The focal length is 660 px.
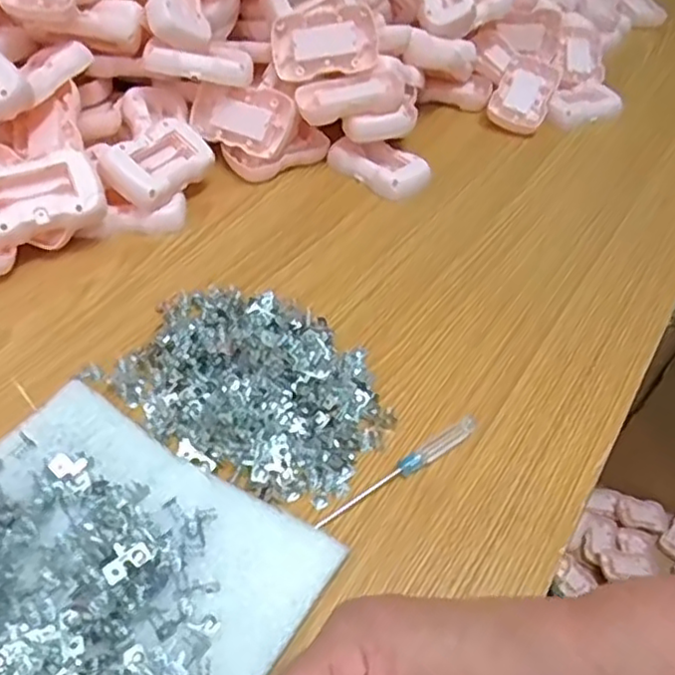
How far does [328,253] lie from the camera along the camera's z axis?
0.502 m

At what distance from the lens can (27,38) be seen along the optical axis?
54.0 centimetres

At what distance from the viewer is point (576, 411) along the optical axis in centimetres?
41.3

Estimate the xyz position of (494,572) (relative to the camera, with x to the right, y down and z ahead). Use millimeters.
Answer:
(78, 117, 331)

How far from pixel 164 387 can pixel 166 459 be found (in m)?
0.053

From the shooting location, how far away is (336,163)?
585mm

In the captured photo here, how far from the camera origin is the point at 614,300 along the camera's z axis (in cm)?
48.9

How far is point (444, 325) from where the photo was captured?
45.6cm

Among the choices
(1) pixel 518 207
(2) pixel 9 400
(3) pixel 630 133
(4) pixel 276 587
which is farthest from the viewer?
(3) pixel 630 133

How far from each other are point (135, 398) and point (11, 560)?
0.364ft

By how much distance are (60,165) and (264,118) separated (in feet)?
0.572

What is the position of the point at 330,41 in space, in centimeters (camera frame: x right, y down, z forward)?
(-0.6, -25.4, 57.0)

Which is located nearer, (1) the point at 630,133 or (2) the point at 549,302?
(2) the point at 549,302

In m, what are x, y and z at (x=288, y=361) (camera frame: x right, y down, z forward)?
(-0.029, 0.014, 0.393)

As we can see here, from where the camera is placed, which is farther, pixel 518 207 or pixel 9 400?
pixel 518 207

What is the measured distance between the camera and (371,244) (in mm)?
513

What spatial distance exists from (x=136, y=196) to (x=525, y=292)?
0.292 m

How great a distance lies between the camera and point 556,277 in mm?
508

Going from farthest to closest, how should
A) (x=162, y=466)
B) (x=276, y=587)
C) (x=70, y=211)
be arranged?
(x=70, y=211), (x=162, y=466), (x=276, y=587)

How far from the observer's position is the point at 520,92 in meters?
0.658

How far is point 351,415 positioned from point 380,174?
25.3cm

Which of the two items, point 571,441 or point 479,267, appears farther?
point 479,267

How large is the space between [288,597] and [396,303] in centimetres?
22.6
